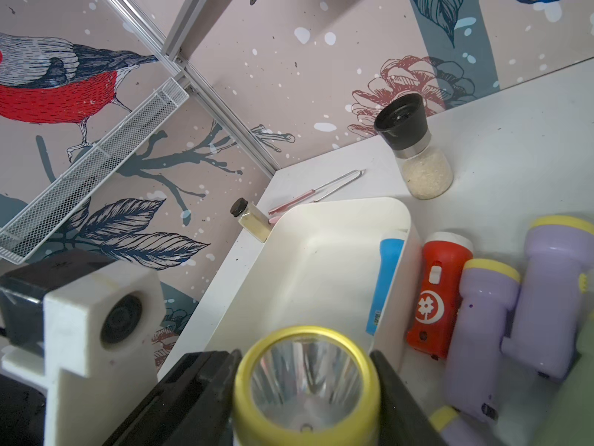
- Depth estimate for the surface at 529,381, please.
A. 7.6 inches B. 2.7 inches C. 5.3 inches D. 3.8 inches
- A
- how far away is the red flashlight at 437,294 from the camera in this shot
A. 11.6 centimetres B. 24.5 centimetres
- B
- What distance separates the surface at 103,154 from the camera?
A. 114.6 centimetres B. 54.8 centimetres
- B
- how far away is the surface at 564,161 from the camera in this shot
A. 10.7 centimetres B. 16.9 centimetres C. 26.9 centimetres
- C
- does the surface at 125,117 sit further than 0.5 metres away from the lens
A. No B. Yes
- B
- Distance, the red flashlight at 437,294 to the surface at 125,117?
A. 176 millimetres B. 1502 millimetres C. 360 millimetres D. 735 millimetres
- D
